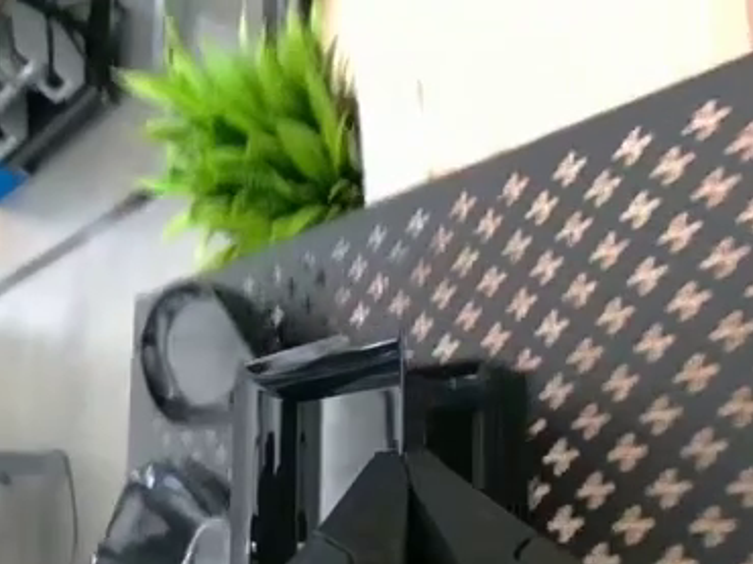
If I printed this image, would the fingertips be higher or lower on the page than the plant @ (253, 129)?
lower
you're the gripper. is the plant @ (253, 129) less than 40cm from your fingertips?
yes
